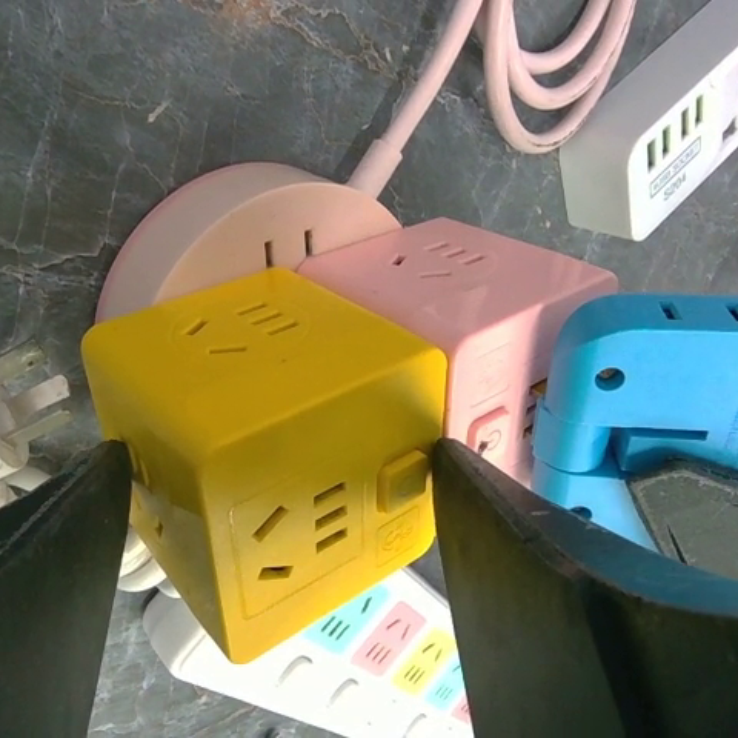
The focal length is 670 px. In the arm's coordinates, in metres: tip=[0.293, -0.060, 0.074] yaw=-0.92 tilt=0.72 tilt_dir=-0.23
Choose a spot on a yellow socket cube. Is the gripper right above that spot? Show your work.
Yellow socket cube: pixel (269, 392)
Where the gripper would land: (278, 454)
Error right in the picture ~ -0.011 m
Error up in the picture ~ 0.025 m
Picture right, in the arm's axes = (cos(yaw), sin(yaw)) = (cos(-0.92), sin(-0.92)) = (0.606, -0.796)
Picture up, in the arm's axes = (-sin(yaw), cos(yaw)) = (0.796, 0.606)
Move = error right * picture right + error up * picture up = -0.011 * (0.606, -0.796) + 0.025 * (0.796, 0.606) = (0.013, 0.024) m
Goal = tip + move = (0.293, -0.060) + (0.013, 0.024) = (0.306, -0.036) m
Length of the move = sqrt(0.013**2 + 0.024**2) = 0.027 m
Lined up (within 0.02 m)? 0.027 >= 0.02, so no
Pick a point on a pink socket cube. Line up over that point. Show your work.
Pink socket cube: pixel (474, 288)
Where the gripper would land: (278, 454)
Error right in the picture ~ 0.052 m
Error up in the picture ~ 0.031 m
Picture right, in the arm's axes = (cos(yaw), sin(yaw)) = (cos(-0.92), sin(-0.92)) = (0.606, -0.796)
Picture up, in the arm's axes = (-sin(yaw), cos(yaw)) = (0.796, 0.606)
Move = error right * picture right + error up * picture up = 0.052 * (0.606, -0.796) + 0.031 * (0.796, 0.606) = (0.056, -0.023) m
Goal = tip + move = (0.293, -0.060) + (0.056, -0.023) = (0.349, -0.083) m
Length of the move = sqrt(0.056**2 + (-0.023)**2) = 0.061 m
Lined up already (within 0.02 m)? 0.061 >= 0.02, so no
